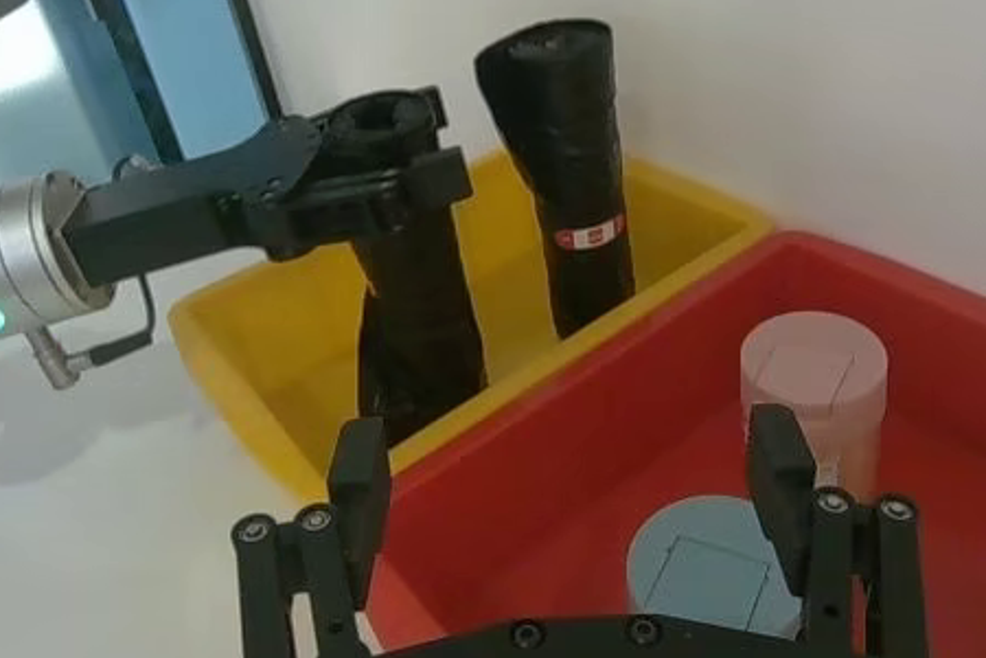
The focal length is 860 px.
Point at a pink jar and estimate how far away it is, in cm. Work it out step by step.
Location: (811, 376)
Edges: (741, 389), (885, 410)
Size in pixels = √((885 − 741)² + (410 − 389)²) = 146 px
True size ≈ 4.7 cm
Depth = focal length × true size / size in pixels = 860 × 4.7 / 146 = 27.7 cm
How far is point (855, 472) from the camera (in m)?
0.295
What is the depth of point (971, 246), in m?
0.327
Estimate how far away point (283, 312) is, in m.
0.443
